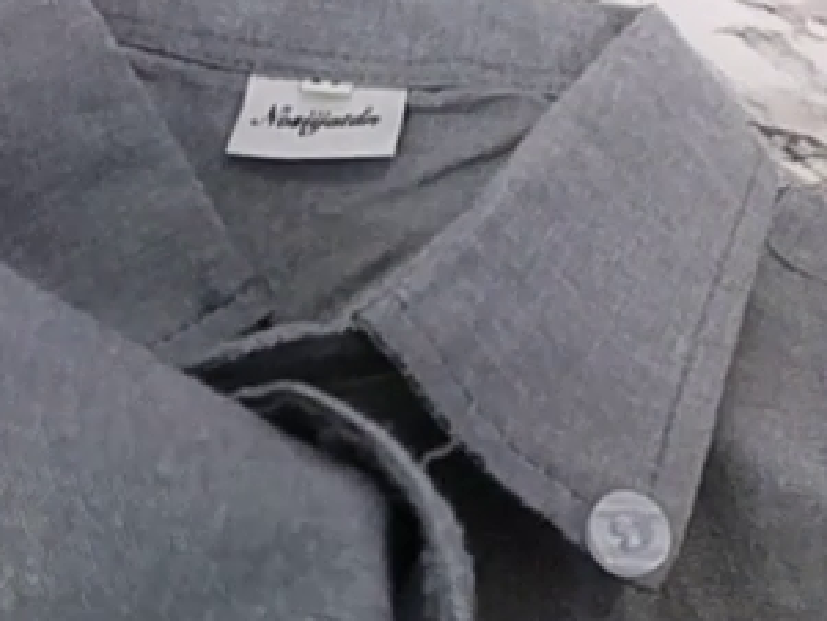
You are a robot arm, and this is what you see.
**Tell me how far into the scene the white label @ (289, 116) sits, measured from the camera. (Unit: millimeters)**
I'd estimate 176 millimeters.

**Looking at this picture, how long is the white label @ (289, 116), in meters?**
Around 0.031 meters, longest side.

